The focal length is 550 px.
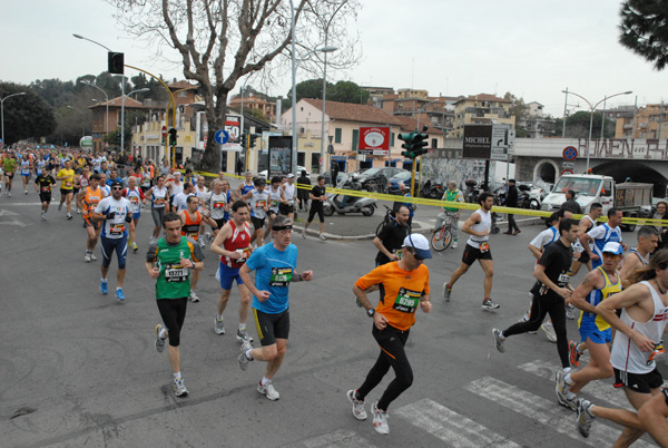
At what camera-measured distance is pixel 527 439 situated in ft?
15.9

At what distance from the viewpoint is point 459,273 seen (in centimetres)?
930

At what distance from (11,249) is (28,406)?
9269mm

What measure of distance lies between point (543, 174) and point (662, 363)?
48.6 metres

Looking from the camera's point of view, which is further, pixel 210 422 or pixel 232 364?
pixel 232 364

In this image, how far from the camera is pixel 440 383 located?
600 centimetres

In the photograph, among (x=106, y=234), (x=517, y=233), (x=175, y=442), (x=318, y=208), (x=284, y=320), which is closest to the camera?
(x=175, y=442)

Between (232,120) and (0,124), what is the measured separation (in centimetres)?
6743

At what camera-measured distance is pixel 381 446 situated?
15.3 ft

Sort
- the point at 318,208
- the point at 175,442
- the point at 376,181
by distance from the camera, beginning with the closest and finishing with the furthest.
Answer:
1. the point at 175,442
2. the point at 318,208
3. the point at 376,181

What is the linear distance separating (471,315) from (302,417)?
438 cm

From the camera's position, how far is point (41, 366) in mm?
6203

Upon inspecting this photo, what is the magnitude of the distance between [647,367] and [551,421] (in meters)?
1.22

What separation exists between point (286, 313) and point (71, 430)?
2.15 meters

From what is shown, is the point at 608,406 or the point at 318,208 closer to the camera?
the point at 608,406

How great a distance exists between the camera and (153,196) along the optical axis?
1329cm

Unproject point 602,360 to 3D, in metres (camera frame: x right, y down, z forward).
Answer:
(2.50, 1.27, 5.14)

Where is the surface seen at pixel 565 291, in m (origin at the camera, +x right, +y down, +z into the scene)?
(2.49, 0.72, 5.94)

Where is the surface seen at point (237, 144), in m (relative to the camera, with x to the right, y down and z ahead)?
(-4.52, -3.73, 25.89)

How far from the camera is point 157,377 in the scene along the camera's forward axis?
5.98 metres

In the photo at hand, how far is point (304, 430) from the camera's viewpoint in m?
4.87

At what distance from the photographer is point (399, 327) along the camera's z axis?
493 centimetres

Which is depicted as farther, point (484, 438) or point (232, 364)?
point (232, 364)
